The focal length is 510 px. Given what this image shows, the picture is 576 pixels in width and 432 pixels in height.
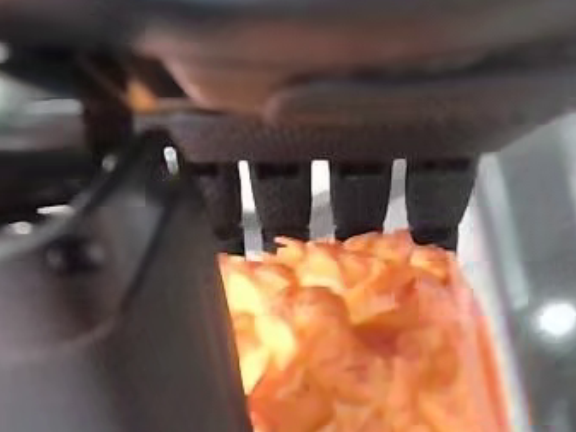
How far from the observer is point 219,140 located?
92 millimetres

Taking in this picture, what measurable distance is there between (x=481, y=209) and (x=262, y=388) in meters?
0.24

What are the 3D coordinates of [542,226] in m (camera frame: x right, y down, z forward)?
(0.137, 0.006, 0.273)

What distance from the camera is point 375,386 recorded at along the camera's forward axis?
0.300 feet

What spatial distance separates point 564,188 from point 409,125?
0.22 m

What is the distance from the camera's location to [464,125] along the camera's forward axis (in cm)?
8.1

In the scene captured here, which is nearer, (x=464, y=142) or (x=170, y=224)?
(x=170, y=224)

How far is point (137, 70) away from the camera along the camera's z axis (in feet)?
0.18

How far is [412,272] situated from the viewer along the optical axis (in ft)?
0.36

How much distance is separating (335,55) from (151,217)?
0.077ft

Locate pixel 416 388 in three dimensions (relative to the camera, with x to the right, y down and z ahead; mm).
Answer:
(24, 32, 92)

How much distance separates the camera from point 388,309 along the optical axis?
0.333ft

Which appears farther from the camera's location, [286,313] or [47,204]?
[286,313]

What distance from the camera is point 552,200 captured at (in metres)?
0.27

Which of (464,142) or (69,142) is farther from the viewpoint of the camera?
(464,142)

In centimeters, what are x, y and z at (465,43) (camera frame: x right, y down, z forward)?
(1.7, -1.6, 5.1)

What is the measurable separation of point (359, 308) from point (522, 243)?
0.21m

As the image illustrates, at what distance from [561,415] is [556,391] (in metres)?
0.01

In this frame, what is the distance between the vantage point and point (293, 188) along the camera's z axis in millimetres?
131

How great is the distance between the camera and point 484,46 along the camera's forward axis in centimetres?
5.1

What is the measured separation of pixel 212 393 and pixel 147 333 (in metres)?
0.01
